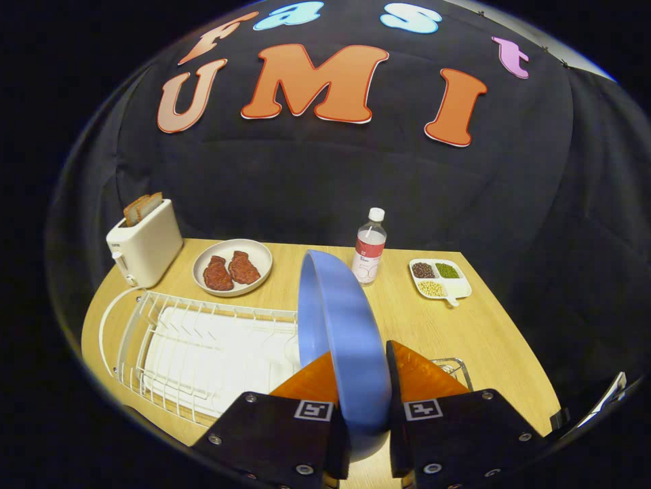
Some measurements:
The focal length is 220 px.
How far does pixel (419, 204) sit from the plate at (341, 326)? No need to be exact. Reply in plain English. -> A string stretched from the plate at (341, 326) to pixel (419, 204) would measure 0.60 m.
Do you think pixel (392, 154) or the plate at (341, 326) is closer to the camera? Reply in plain English. -> In the comparison between pixel (392, 154) and the plate at (341, 326), the closer to the camera is the plate at (341, 326).
Range to pixel (419, 204)? No need to be exact. Reply in plain English. -> The range from the camera to pixel (419, 204) is 0.60 m.
Taking depth into account, what's the distance between pixel (392, 154) and pixel (299, 225)? No need to be exact. Reply in plain English. -> The direct distance between pixel (392, 154) and pixel (299, 225) works out to 0.35 m.
Can you measure pixel (363, 410) to pixel (380, 360)? No need to be exact. Reply in plain English. -> Straight-line distance, pixel (363, 410) to pixel (380, 360): 0.03 m.
Say how far pixel (410, 158) is from pixel (445, 332). No need to be exact. Reply in plain English. -> The distance from pixel (410, 158) to pixel (445, 332) is 0.50 m.
Can you tell how far pixel (445, 332) is from the camera? No need to be exact. Reply in plain English. -> Looking through the camera, pixel (445, 332) is about 0.36 m away.
What's the range from the camera to pixel (363, 410)? No need to be exact. Reply in plain English. -> Pixel (363, 410) has a depth from the camera of 0.06 m.
